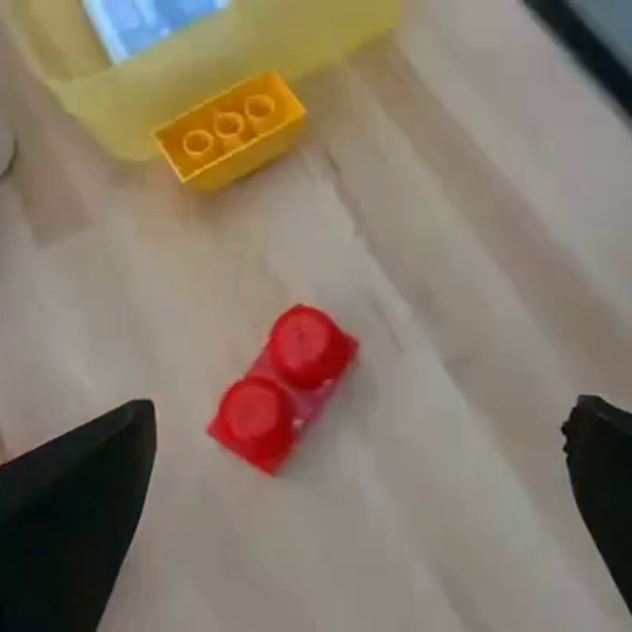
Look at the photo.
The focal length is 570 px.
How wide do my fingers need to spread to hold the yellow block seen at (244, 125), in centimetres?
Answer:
Looks like 3.7 cm.
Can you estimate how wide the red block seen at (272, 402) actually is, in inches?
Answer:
Approximately 1.2 in.
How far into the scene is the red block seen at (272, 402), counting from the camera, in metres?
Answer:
0.200 m or so.
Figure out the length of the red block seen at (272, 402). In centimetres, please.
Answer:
Somewhere around 5.9 cm.
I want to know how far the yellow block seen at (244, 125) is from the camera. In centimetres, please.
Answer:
Approximately 25.6 cm.
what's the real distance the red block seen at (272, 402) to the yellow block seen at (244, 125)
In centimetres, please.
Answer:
Around 13.0 cm.
